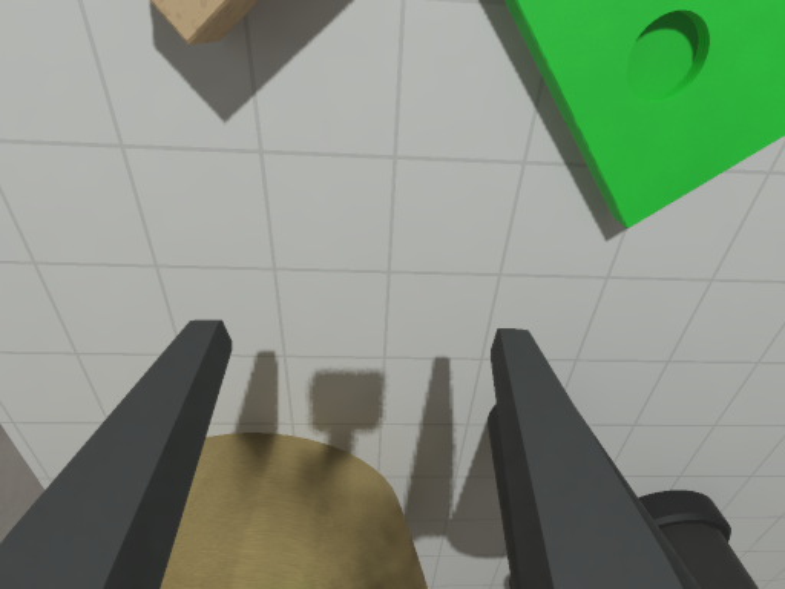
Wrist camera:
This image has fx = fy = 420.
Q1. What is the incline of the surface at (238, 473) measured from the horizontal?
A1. 75 degrees

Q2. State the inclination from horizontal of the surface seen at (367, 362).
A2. 0 degrees

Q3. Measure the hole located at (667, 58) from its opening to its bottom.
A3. 0.6 centimetres

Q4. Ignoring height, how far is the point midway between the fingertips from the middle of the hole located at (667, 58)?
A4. 12.5 centimetres

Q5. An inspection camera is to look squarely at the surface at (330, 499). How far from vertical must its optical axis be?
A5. 76 degrees

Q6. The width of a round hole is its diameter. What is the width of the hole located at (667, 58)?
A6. 2.7 centimetres

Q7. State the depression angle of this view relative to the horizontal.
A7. 57 degrees

